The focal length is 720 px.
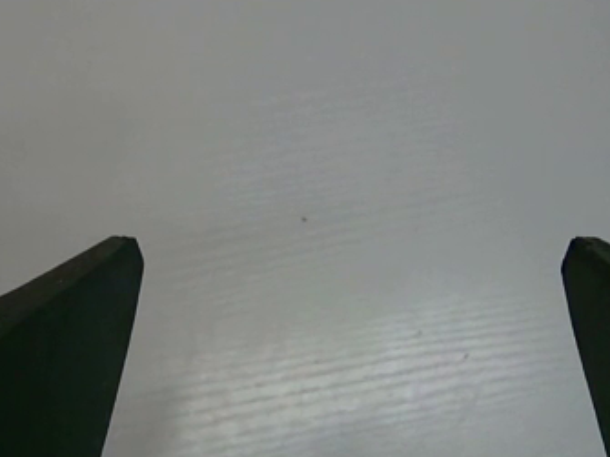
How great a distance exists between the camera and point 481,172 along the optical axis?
31.6cm

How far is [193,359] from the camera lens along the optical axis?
27.6 cm

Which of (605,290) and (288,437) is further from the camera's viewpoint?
(288,437)

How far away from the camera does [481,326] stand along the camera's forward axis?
0.962 ft

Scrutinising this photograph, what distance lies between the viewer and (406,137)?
0.32m

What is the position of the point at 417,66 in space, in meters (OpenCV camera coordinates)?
(0.053, -0.076, 0.330)

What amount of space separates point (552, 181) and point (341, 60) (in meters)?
0.11

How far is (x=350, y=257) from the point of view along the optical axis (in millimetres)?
296

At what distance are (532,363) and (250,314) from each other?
0.379ft

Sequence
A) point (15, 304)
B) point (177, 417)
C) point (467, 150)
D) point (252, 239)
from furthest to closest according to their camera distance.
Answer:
1. point (467, 150)
2. point (252, 239)
3. point (177, 417)
4. point (15, 304)

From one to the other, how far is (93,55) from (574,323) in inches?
9.48

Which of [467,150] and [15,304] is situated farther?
[467,150]

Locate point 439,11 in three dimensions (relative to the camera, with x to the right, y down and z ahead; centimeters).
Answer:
(6.7, -10.7, 34.2)

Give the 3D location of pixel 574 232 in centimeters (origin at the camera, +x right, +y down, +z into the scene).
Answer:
(12.0, 0.2, 31.2)

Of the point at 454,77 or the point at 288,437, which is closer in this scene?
the point at 288,437

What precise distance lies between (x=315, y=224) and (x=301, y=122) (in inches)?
1.86

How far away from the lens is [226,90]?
31.3 cm

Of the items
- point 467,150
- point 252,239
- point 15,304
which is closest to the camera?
point 15,304

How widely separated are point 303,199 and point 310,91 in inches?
2.03

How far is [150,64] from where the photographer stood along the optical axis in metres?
0.31

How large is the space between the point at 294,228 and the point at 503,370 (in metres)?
0.10

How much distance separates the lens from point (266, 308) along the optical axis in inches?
11.24

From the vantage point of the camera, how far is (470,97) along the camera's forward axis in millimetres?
328
